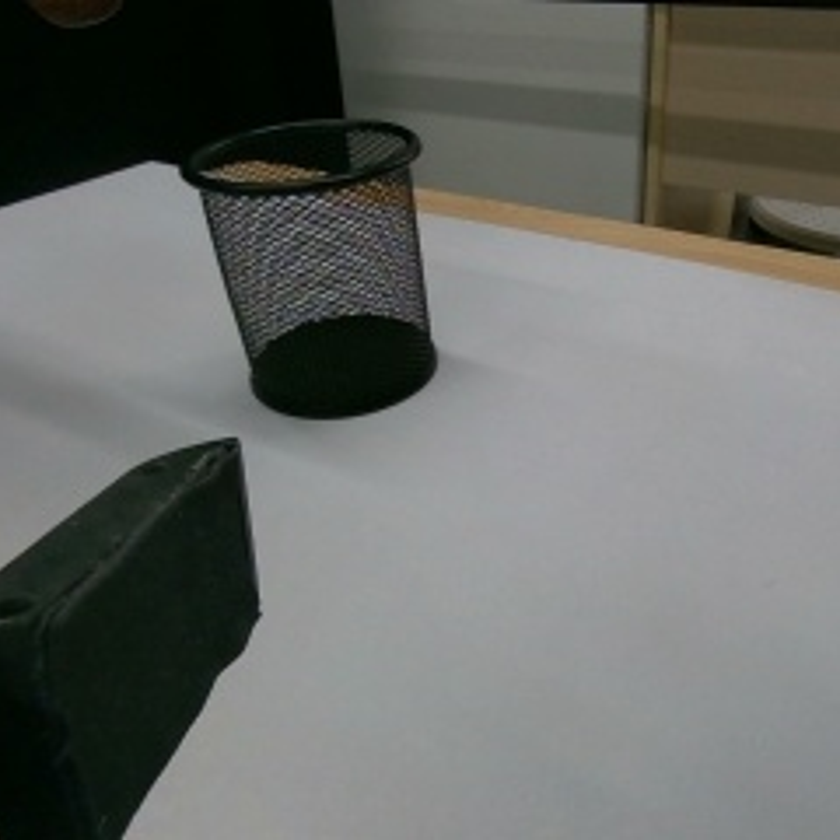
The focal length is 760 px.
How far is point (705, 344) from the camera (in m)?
0.356
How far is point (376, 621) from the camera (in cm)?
22.3
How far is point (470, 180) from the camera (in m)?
1.710
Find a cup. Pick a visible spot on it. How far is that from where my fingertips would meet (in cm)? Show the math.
Where the fingertips would meet: at (590, 463), depth ~ 11.2 cm
Cup: at (302, 183), depth ~ 25.8 cm
Ahead = object depth - fingertip depth = 25.8 - 11.2 = 14.6 cm
Right of the fingertips ~ -8.6 cm
Down from the fingertips ~ -8.7 cm
Straight-line distance = sqrt(ahead**2 + right**2 + down**2) = sqrt(14.6**2 + (-8.6)**2 + (-8.7)**2) = 19.0 cm
